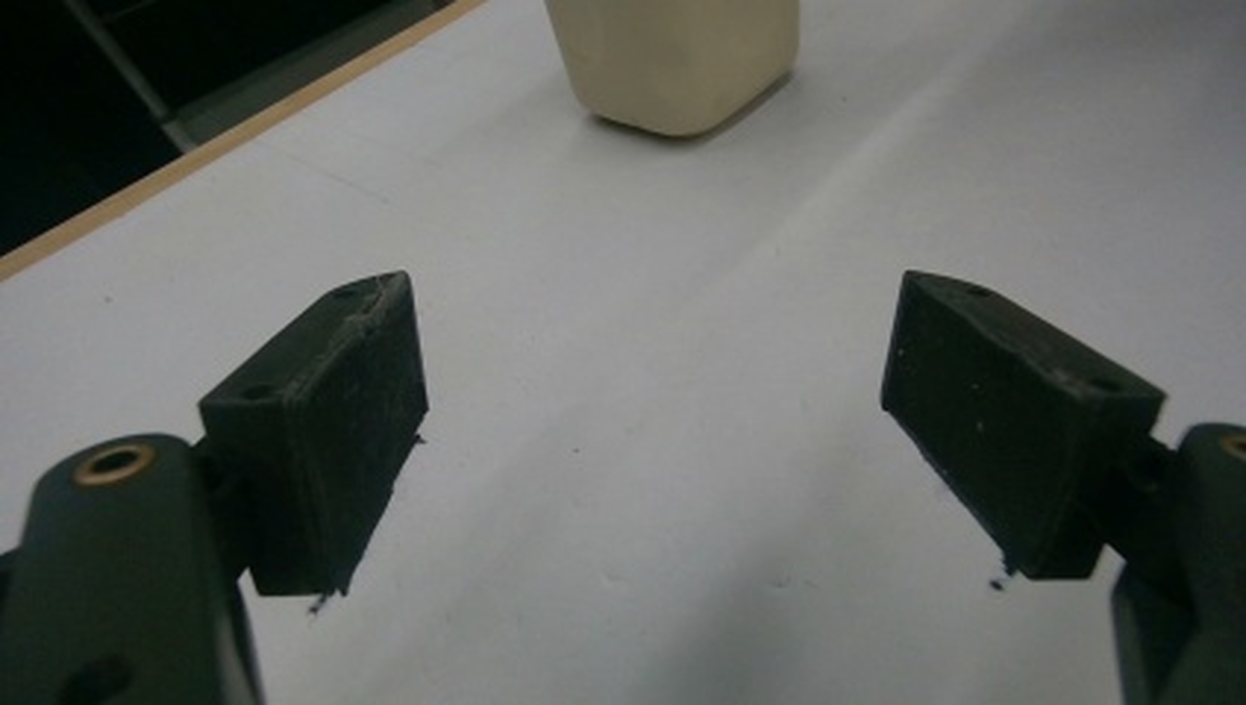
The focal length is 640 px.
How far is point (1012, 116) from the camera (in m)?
0.224
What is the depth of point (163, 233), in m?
0.308
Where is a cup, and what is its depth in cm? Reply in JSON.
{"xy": [677, 60], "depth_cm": 22.8}
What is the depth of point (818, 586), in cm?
13.0
